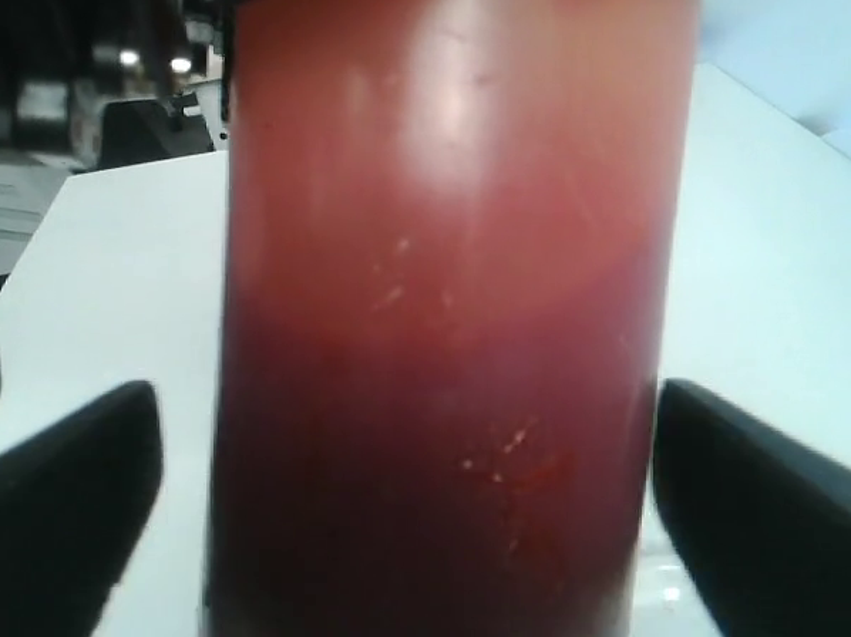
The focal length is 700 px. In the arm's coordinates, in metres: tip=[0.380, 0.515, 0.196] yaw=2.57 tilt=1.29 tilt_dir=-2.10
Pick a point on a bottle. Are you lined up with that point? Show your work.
Bottle: pixel (457, 127)
Going straight down, the gripper lands at: (403, 466)
Offset right in the picture ≈ 0.014 m
Offset up in the picture ≈ 0.000 m
Picture right, in the arm's axes = (cos(yaw), sin(yaw)) = (cos(2.57), sin(2.57)) = (-0.841, 0.541)
Picture up, in the arm's axes = (-sin(yaw), cos(yaw)) = (-0.541, -0.841)
Move = offset right * picture right + offset up * picture up = 0.014 * (-0.841, 0.541) + 0.000 * (-0.541, -0.841) = (-0.012, 0.008) m
New position = tip + move = (0.380, 0.515) + (-0.012, 0.008) = (0.368, 0.523) m
Distance to move = sqrt((-0.012)^2 + 0.008^2) = 0.014 m
Lined up (within 0.02 m)? 0.014 < 0.02, so yes
